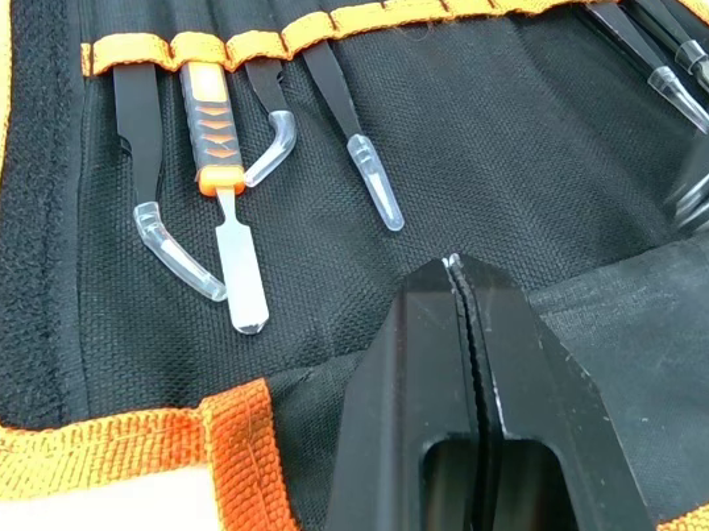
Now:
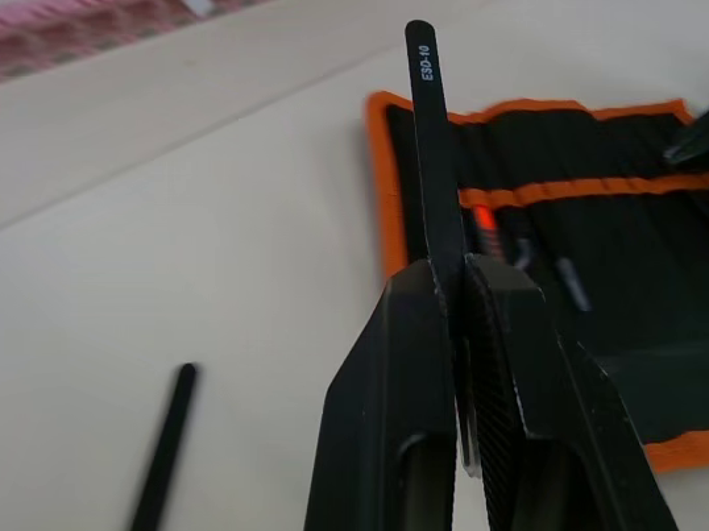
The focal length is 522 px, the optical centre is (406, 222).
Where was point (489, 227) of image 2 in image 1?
[217, 97]
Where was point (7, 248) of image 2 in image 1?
out of view
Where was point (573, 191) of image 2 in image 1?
[386, 20]
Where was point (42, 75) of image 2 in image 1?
out of view
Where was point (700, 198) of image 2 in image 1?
[606, 11]
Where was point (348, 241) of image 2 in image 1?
out of view
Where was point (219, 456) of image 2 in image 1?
out of view
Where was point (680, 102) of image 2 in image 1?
out of view
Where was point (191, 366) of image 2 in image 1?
out of view
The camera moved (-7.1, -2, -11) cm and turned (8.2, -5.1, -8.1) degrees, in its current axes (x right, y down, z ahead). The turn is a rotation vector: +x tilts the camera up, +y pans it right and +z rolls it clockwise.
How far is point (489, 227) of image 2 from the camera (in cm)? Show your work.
In image 1: (217, 97)
Lens distortion: small
Corrected for the turn = (217, 97) rotated by (-8.2, 5.1, 8.1) degrees = (285, 155)
Disparity in x = 285 - 489 = -204 px
Pixels from centre = 285 - 406 = -121 px
Depth = (focal length * move right - pixels from centre * move ahead) / disparity = (522 * (-7.1) - (-121) * (-11)) / (-204) = (-3706.2 - 1331) / (-204) = -5037.2 / (-204) = 24.7 cm
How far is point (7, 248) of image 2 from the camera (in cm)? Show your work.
In image 1: out of view, so can't triangulate
Depth by eye ~ 22.7 cm
